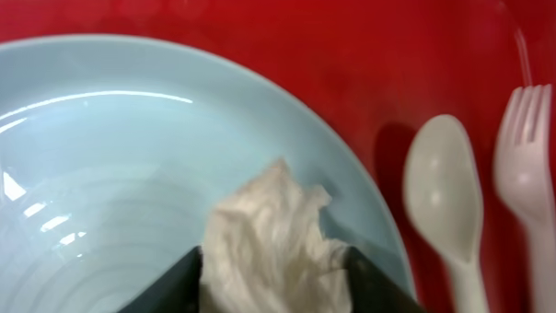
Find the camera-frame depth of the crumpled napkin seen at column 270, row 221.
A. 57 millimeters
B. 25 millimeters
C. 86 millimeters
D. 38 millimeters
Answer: C
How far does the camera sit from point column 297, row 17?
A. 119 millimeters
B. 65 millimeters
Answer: A
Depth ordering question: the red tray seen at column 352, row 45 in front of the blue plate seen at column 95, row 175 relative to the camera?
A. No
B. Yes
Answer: A
